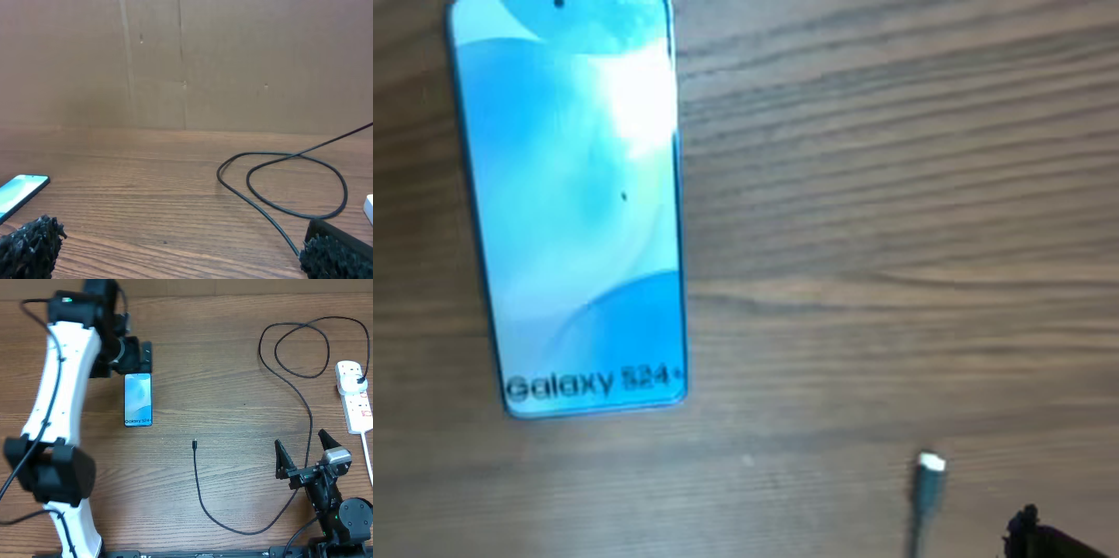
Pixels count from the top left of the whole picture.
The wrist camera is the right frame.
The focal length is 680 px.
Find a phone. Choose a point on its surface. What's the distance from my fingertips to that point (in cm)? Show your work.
Where the fingertips would meet: pixel (682, 552), depth ≈ 9.5 cm
Phone: pixel (568, 200), depth ≈ 24.4 cm
Ahead = object depth - fingertip depth = 24.4 - 9.5 = 14.9 cm
Right of the fingertips ≈ -4.3 cm
Down from the fingertips ≈ -7.4 cm
Total distance = √(ahead² + right² + down²) = √(14.9² + (-4.3)² + (-7.4)²) = 17.2 cm
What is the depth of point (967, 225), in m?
0.28
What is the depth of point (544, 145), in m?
0.24
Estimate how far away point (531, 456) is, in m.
0.29
